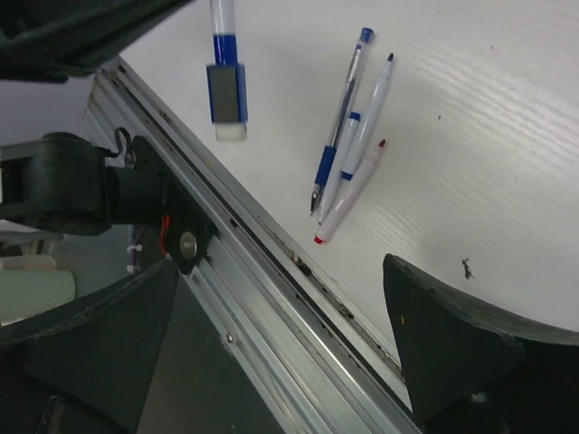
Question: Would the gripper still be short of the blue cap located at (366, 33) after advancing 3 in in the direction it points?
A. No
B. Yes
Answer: B

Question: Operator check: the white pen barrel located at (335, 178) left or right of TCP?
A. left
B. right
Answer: B

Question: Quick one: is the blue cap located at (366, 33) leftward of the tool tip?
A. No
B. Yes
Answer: A

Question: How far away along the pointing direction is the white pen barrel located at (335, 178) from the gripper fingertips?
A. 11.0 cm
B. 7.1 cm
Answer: A

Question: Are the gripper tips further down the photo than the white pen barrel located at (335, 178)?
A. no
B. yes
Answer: B

